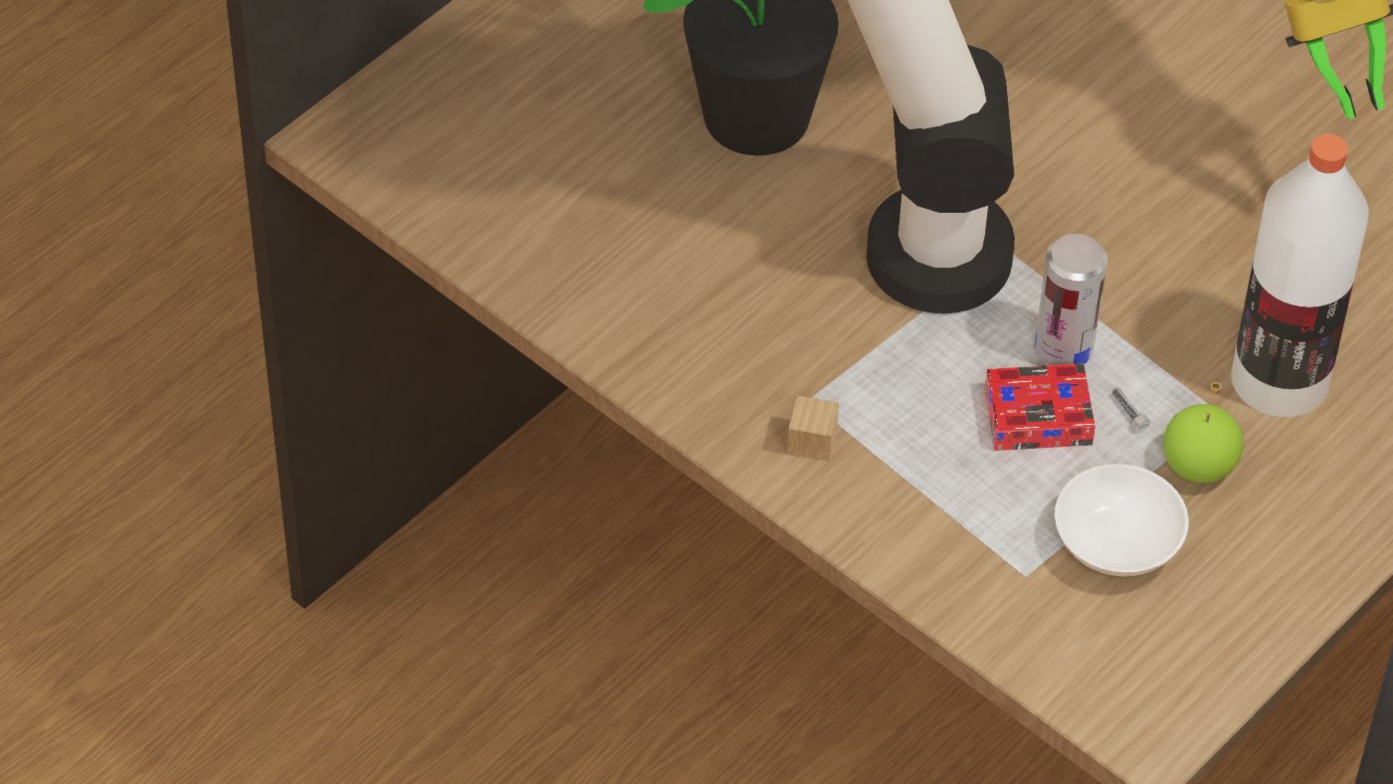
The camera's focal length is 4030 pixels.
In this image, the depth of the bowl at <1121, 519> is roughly 3.5 m.
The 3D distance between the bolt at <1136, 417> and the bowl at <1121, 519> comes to 0.1 m.
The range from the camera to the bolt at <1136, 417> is 3.5 m.
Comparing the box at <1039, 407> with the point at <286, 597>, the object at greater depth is the point at <286, 597>.
